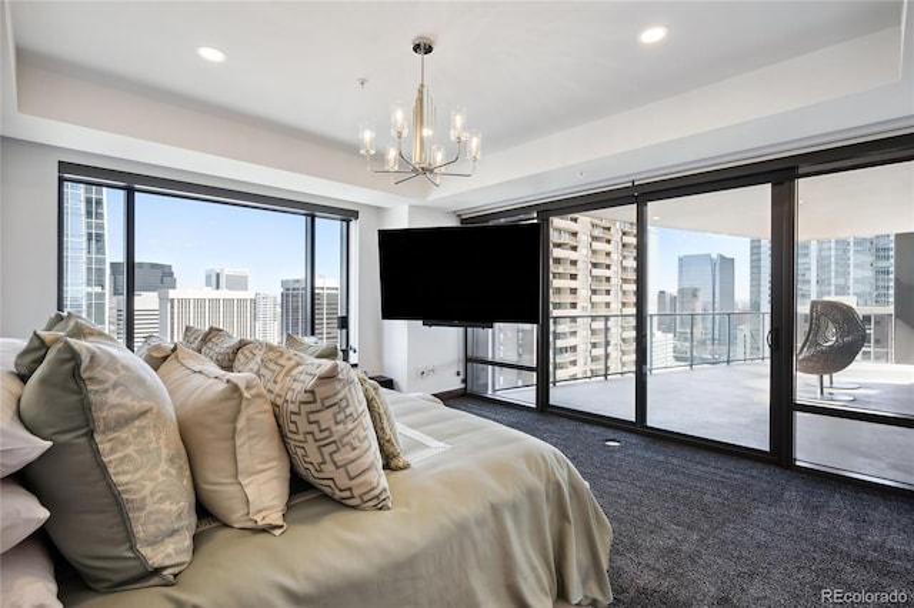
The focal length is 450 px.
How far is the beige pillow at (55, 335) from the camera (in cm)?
99.6
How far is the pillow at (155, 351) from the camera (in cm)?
161.2
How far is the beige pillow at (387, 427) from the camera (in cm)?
149.5
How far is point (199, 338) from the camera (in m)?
2.035
